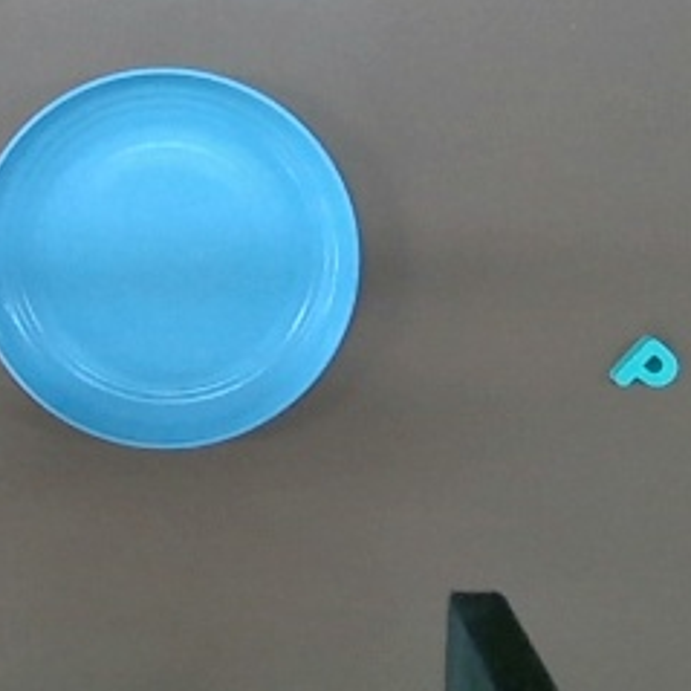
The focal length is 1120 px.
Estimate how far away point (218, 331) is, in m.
0.592
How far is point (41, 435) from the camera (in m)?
0.609
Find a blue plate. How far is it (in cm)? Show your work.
Position in the image: (163, 258)
Edge pixels: (164, 70), (164, 449)
Span in pixels = 449 - 70 = 379 px
Physical span ≈ 19.6 cm
Distance from the camera = focal length · physical span / span in pixels = 1120 · 19.6 / 379 = 57.9 cm
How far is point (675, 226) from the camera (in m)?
0.588
